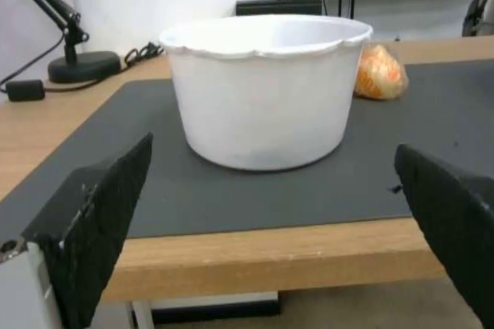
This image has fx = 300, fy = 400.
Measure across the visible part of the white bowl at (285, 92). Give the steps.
Actual size ≈ 18.0 cm
Edges: (176, 92), (352, 92)
Size in pixels = 352 − 176 = 176 px
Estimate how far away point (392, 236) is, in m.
0.22
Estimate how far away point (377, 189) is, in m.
0.26
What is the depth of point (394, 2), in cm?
292.6
